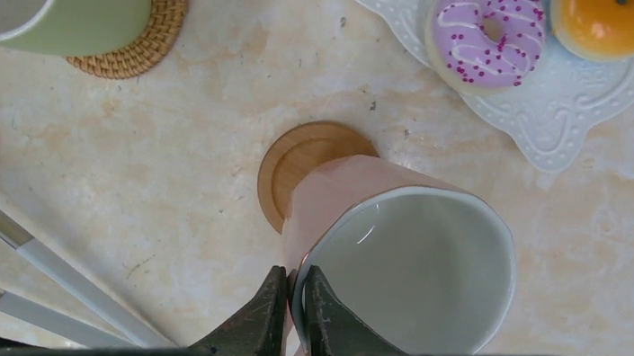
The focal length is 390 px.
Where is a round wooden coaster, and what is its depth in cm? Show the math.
Location: (300, 157)
Opposite edges: (259, 200), (352, 128)
Apparent span = sqrt((352 - 259)**2 + (200 - 128)**2) = 118 px
Real span ~ 8.2 cm
Distance from the camera = focal length * real span / apparent span = 390 * 8.2 / 118 = 27.1 cm
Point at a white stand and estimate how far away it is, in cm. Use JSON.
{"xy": [575, 126], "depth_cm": 24.7}
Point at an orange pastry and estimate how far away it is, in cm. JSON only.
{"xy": [614, 22], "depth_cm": 21.5}
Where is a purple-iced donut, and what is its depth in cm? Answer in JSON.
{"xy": [485, 40], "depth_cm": 20.7}
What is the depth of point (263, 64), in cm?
25.9
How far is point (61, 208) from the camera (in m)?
0.289
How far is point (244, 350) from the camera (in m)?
0.073
